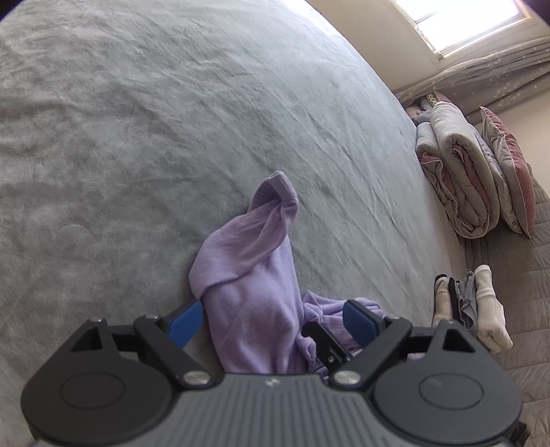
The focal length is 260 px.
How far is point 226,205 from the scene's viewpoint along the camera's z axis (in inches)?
8.38

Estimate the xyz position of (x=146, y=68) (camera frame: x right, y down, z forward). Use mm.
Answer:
(-126, -176, 193)

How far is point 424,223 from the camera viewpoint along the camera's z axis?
1.979ft

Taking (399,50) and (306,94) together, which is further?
(399,50)

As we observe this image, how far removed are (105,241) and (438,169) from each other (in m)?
1.060

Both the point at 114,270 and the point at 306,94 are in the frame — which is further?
the point at 306,94

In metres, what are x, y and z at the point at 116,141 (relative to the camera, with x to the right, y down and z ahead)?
(-0.118, -0.077, 0.160)

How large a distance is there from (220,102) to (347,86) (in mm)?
489

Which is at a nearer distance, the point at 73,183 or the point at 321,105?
the point at 73,183

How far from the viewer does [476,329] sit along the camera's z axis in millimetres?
373

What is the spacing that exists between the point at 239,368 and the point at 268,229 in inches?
3.77

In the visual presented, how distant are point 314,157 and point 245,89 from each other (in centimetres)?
12.7

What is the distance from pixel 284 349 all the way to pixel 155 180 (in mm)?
153

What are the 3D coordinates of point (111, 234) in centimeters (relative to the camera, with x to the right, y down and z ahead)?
(-10.3, -0.5, 14.3)

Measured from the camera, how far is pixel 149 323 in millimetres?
87

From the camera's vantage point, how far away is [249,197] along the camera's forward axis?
0.233 metres

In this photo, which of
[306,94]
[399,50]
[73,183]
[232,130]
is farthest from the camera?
[399,50]

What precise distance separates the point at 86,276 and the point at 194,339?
0.079m

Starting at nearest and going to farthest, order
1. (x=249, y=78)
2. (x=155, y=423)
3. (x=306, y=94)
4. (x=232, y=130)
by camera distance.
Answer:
(x=155, y=423) → (x=232, y=130) → (x=249, y=78) → (x=306, y=94)

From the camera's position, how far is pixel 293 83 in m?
0.375

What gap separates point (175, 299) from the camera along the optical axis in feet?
0.526

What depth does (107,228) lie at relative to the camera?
0.466 feet

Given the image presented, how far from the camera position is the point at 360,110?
1.844 feet
